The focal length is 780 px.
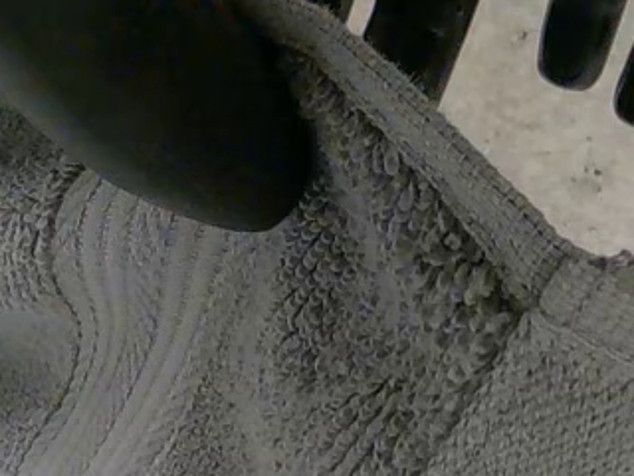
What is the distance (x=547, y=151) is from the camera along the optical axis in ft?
2.259

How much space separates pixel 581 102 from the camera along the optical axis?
0.667 metres

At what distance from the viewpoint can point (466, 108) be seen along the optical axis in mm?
726

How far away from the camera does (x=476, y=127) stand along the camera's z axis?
2.376ft
